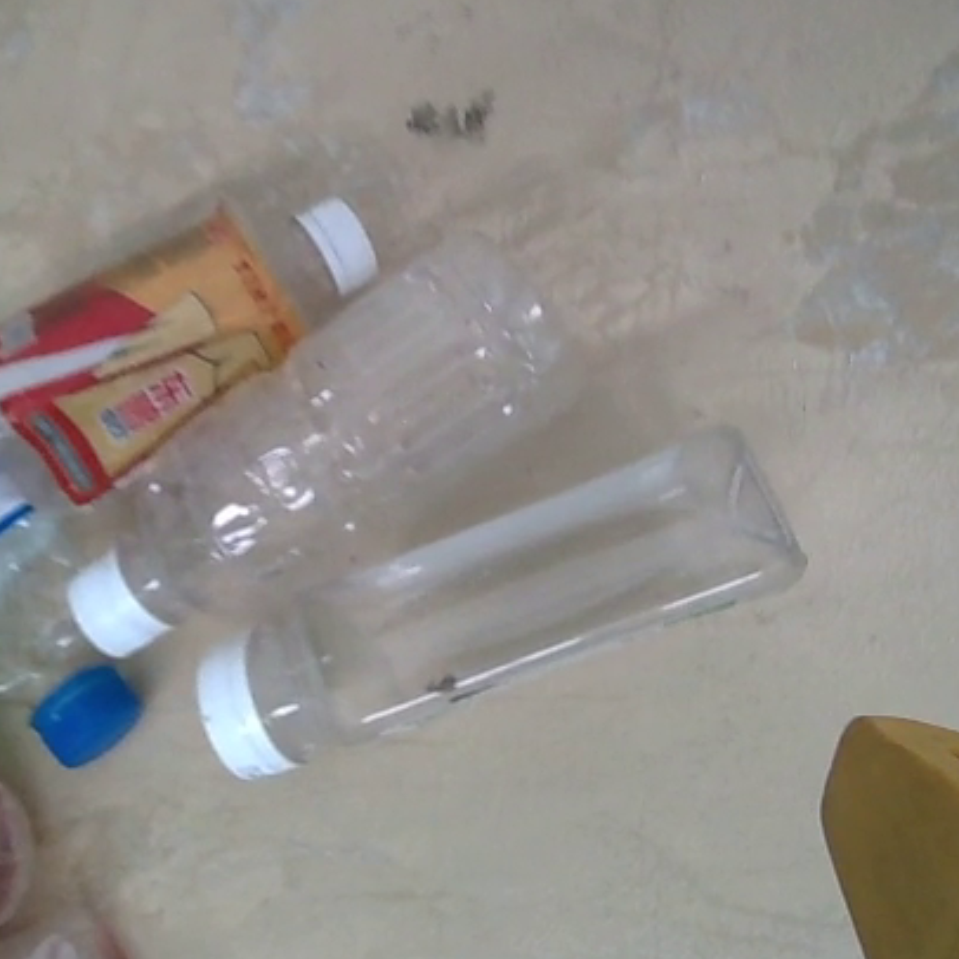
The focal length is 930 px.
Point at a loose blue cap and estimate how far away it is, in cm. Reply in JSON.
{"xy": [83, 716], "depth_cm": 28.7}
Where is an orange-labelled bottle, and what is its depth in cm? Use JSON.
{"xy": [161, 348], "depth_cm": 27.4}
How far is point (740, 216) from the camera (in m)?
0.291
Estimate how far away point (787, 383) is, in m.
0.276
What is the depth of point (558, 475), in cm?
29.0
